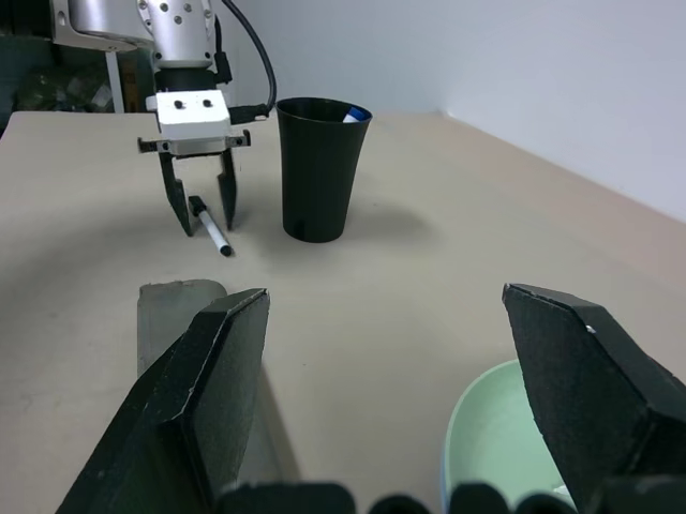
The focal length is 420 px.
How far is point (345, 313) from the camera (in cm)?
30.1
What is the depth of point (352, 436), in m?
0.217
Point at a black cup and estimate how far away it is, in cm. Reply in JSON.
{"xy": [319, 182], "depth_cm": 33.5}
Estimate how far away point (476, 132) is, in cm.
78.5
